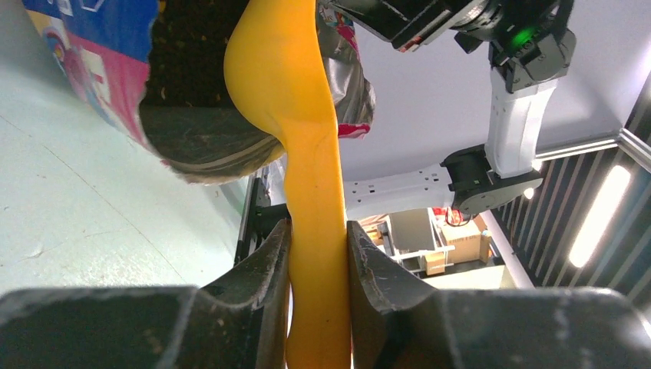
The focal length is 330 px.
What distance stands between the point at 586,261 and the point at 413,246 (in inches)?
96.24

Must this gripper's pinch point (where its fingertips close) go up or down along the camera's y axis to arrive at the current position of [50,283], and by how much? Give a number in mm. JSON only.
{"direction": "down", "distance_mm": 44}

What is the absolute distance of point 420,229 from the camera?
1.243m

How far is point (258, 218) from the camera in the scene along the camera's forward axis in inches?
22.61

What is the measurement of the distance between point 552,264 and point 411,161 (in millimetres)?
3228

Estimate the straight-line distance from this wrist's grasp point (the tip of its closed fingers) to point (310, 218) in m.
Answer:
0.026

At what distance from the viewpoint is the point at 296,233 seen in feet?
0.402

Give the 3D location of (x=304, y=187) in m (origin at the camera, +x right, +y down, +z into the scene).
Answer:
(-0.009, 0.001, 0.127)

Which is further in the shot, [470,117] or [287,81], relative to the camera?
[470,117]

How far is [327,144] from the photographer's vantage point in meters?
0.132

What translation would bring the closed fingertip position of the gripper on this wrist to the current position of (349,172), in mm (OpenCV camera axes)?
(63, -53, 771)

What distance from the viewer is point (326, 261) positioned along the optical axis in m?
0.119

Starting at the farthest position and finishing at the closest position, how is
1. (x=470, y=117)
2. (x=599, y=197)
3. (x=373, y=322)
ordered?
(x=599, y=197), (x=470, y=117), (x=373, y=322)

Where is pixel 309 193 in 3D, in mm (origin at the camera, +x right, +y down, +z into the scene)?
(-7, 3, 127)

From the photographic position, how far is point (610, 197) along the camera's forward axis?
2444mm

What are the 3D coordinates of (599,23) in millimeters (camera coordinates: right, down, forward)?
(584, -347, 702)

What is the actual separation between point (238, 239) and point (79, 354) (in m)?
0.506

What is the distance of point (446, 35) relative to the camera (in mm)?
699

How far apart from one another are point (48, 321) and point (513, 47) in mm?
384

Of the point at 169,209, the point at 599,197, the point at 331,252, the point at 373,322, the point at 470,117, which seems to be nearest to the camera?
the point at 373,322

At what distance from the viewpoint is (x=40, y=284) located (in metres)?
0.201

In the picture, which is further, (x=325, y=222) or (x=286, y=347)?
(x=325, y=222)

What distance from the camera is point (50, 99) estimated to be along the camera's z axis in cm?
23.4

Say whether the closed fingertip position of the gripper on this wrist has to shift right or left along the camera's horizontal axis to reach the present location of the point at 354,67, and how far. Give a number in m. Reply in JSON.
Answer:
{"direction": "right", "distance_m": 0.022}

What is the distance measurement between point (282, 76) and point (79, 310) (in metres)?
0.113

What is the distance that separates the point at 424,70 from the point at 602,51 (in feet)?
1.334

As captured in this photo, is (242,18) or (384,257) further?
(242,18)
